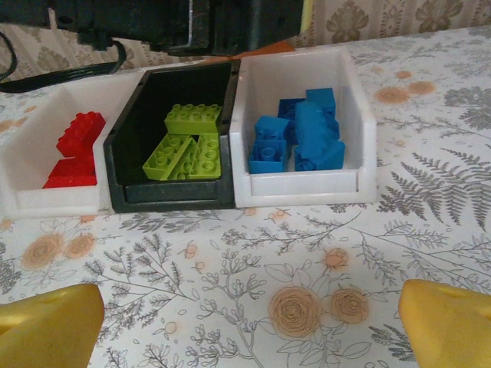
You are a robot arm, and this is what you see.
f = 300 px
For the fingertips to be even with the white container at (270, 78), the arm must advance 306 mm.
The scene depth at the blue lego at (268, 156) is 292 mm.
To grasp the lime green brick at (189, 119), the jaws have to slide left.
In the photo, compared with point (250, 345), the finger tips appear higher.
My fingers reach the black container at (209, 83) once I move 46 mm to the left, 28 mm up and 310 mm forward.
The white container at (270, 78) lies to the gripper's right.
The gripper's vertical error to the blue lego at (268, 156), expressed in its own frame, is 28 mm down.
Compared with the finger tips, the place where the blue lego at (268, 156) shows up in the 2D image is higher.
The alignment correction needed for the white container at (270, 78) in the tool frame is 28 mm to the right and 35 mm up.
